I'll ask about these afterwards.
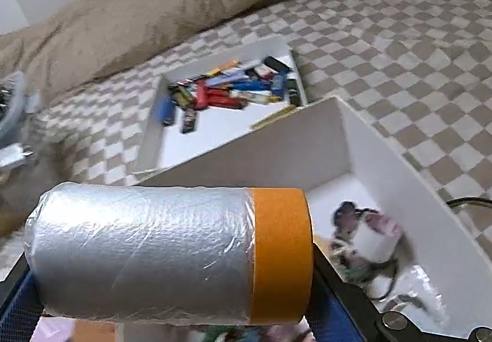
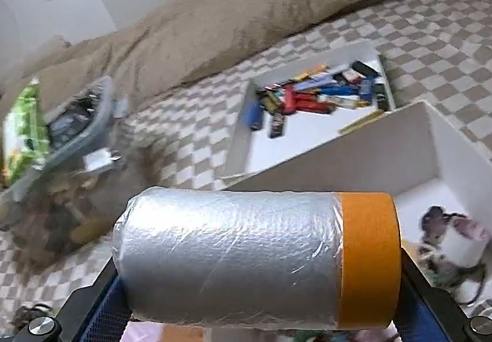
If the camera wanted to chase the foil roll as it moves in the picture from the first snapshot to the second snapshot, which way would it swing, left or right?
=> right
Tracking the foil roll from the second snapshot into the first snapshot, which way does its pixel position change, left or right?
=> left
